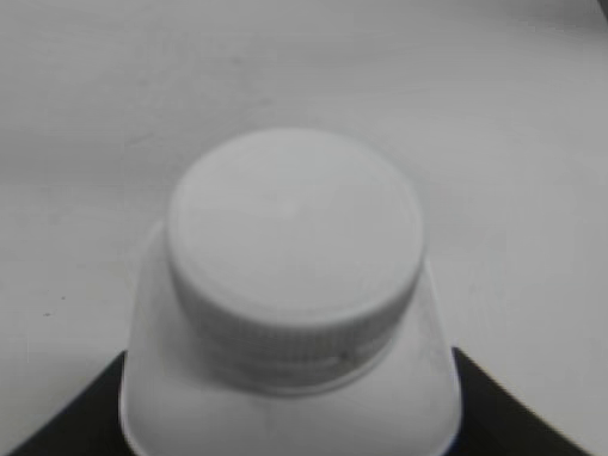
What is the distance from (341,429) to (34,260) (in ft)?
0.501

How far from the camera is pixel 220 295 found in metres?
0.075

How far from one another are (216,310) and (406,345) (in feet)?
0.110

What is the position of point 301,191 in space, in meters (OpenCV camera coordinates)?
(0.000, -0.005, 0.086)

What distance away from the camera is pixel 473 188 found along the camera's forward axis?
23.4cm

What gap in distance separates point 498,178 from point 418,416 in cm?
16.8

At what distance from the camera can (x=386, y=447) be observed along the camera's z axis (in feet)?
0.281

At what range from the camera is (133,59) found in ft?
0.883

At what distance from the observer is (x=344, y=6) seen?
1.010ft

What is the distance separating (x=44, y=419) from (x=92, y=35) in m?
0.187

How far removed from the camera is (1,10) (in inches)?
11.26

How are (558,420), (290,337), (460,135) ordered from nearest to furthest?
(290,337) < (558,420) < (460,135)

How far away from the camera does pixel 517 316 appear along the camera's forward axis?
20.1 centimetres

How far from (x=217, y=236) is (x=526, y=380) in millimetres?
142

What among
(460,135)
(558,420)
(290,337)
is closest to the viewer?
(290,337)

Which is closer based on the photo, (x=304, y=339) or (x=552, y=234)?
(x=304, y=339)

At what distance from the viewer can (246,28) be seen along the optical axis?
0.291 metres

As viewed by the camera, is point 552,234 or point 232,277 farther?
point 552,234

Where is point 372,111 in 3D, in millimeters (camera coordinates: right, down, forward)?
(30, -51, 259)

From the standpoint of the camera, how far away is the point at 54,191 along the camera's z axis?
21.9cm

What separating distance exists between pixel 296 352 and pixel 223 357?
11mm

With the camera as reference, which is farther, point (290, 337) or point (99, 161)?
point (99, 161)

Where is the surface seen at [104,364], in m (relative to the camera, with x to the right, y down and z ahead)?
(-0.061, 0.042, 0.179)
